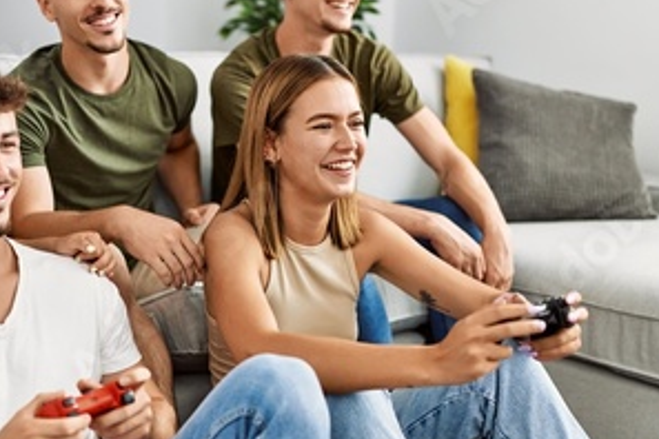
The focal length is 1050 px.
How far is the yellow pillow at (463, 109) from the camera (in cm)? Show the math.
Edge pixels: (459, 58), (462, 151)
Actual span: about 24.9 cm
Apparent span = sqrt((462 - 459)^2 + (151 - 58)^2) = 93 px
Depth = focal length * actual span / apparent span = 1050 * 24.9 / 93 = 281.1 cm
